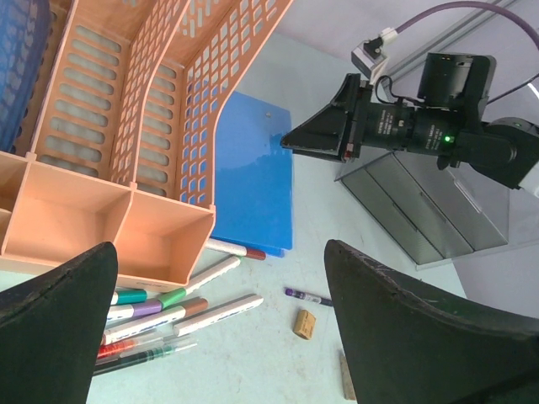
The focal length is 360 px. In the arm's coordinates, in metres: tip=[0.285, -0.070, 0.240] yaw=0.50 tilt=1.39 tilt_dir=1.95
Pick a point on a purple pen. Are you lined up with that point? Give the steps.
Purple pen: at (306, 296)
Spot straight below the gripper: (77, 322)
Offset right in the image ≈ 0.293 m
Offset up in the image ≈ 0.058 m
Image right, in the arm's axes = (cos(yaw), sin(yaw)) = (cos(0.50), sin(0.50)) = (0.878, 0.479)
Image up, in the arm's axes = (-sin(yaw), cos(yaw)) = (-0.479, 0.878)
Move = offset right * image right + offset up * image up = 0.293 * (0.878, 0.479) + 0.058 * (-0.479, 0.878) = (0.229, 0.191) m
Target = tip + move = (0.285, -0.070) + (0.229, 0.191) = (0.514, 0.121) m
Distance to move = sqrt(0.229^2 + 0.191^2) = 0.298 m
Lined up (within 0.02 m)? 0.298 >= 0.02, so no
